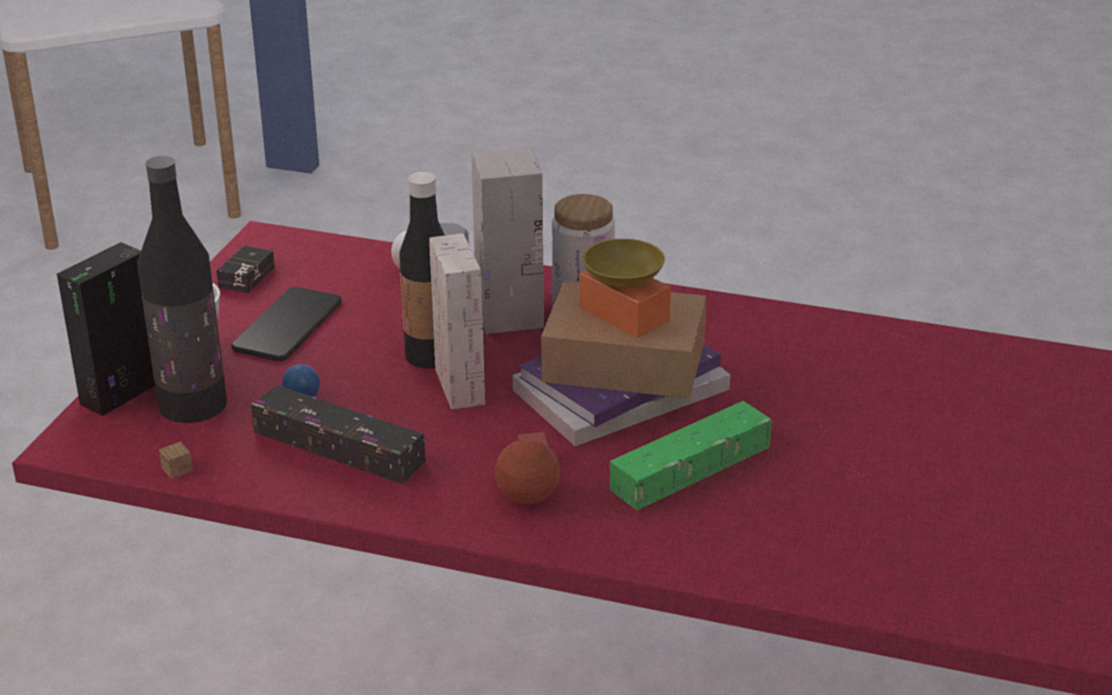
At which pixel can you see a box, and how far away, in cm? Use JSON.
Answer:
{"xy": [458, 321], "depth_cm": 191.1}

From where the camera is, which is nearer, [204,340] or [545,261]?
[204,340]

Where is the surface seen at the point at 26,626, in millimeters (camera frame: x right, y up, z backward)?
(-790, -417, -2628)

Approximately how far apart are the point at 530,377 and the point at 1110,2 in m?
3.347

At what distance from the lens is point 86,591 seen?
2.697m

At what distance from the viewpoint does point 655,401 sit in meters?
1.943

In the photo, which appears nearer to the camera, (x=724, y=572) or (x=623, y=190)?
(x=724, y=572)

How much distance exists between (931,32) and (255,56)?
5.995 ft

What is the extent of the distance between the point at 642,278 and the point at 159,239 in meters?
0.511

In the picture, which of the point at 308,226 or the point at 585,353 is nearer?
the point at 585,353

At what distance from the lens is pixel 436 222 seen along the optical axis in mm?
1967

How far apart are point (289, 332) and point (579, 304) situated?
371 mm

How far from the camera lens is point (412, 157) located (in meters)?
3.980

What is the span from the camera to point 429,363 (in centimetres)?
203.8

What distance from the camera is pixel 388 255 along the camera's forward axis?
2.271m

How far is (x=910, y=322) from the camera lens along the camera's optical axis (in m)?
2.124

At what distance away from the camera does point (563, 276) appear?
6.871 feet

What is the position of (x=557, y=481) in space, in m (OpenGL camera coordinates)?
(0.001, -0.137, -1.803)
